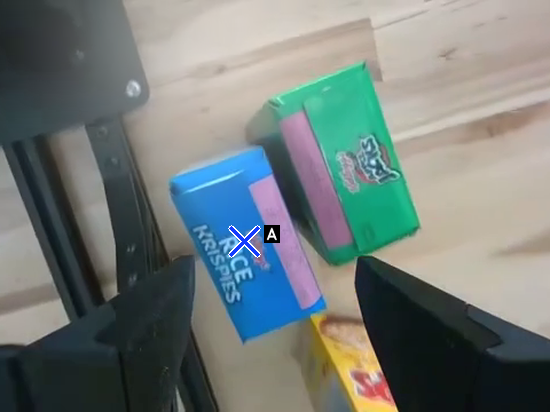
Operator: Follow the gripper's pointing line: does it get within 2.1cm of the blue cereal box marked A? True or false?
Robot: True.
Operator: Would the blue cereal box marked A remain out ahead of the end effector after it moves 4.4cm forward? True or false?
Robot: False.
